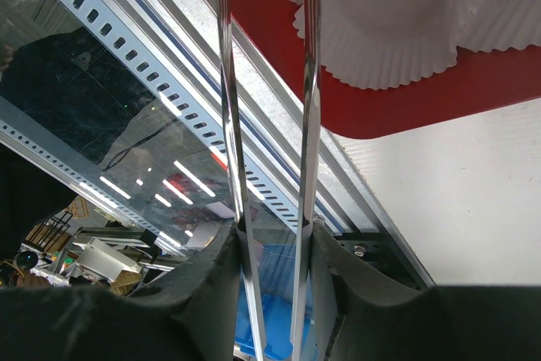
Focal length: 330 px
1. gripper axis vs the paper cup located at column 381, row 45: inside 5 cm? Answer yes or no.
No.
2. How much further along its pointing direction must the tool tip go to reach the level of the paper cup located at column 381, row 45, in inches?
2.3
